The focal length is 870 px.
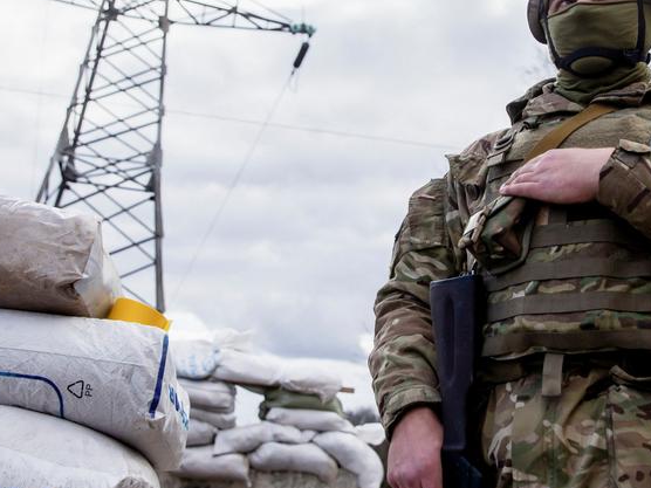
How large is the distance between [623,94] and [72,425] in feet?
5.09

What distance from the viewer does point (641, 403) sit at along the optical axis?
1.26 meters

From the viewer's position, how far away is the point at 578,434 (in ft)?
4.19

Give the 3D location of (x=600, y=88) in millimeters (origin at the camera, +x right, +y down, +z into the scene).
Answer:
(523, -296, 1621)

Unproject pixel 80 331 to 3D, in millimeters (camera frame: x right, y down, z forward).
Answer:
(-634, 225, 2278)

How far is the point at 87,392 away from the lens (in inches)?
87.6

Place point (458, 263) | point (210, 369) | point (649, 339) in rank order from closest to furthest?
point (649, 339)
point (458, 263)
point (210, 369)

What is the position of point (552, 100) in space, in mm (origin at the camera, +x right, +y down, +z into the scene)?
(439, -279, 1652)

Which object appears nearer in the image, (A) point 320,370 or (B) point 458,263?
(B) point 458,263

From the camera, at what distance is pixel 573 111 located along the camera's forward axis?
1607 mm

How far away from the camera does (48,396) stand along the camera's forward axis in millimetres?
2215

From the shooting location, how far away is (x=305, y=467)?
5.31 m

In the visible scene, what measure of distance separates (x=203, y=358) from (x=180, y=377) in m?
0.16

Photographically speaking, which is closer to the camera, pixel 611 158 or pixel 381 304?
pixel 611 158

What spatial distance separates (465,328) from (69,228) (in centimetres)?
121

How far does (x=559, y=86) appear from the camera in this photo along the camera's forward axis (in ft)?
5.55

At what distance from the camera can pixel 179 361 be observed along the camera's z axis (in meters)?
5.12

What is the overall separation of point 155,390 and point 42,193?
26.7 ft

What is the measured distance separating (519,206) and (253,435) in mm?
4073

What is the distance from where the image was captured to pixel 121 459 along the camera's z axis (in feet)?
7.34

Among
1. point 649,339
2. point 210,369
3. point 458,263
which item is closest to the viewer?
point 649,339

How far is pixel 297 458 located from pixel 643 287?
4.20 m

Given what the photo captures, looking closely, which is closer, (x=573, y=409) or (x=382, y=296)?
(x=573, y=409)
